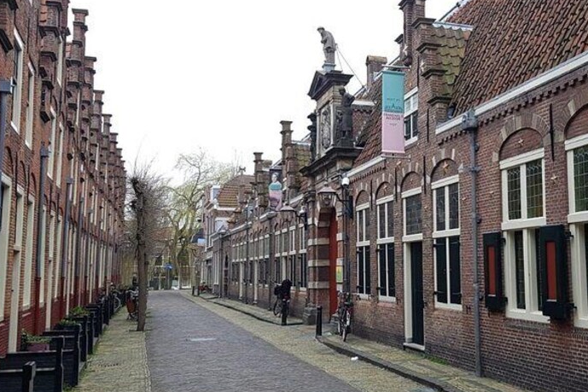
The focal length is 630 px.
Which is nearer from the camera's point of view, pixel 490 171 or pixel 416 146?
pixel 490 171

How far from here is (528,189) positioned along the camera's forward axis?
1066 cm

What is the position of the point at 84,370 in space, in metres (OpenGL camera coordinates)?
(-4.38, -3.64, -13.01)

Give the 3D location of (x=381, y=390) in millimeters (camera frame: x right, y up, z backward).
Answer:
(1535, -3432, -11034)

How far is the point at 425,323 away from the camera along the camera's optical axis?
565 inches

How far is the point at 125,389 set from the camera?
36.4ft

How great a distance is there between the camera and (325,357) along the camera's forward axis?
15482 millimetres

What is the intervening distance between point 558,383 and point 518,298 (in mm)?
1700

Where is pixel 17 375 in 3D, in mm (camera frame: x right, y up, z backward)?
(-3942, -2555, -8870)

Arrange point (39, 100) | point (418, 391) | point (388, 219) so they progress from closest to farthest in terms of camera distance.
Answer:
point (418, 391)
point (39, 100)
point (388, 219)

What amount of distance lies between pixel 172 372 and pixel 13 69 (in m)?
6.71

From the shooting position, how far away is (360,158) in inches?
773

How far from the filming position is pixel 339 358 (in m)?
15.3

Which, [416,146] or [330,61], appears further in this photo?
[330,61]

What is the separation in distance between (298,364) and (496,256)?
5398 mm

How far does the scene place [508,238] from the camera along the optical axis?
441 inches

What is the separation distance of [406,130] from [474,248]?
4733mm

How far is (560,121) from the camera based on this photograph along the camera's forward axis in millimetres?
9790

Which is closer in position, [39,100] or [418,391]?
[418,391]

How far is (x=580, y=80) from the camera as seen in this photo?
30.6 ft

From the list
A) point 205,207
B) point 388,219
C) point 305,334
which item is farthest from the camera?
point 205,207

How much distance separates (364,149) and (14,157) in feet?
36.4

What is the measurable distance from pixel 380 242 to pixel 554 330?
7783mm
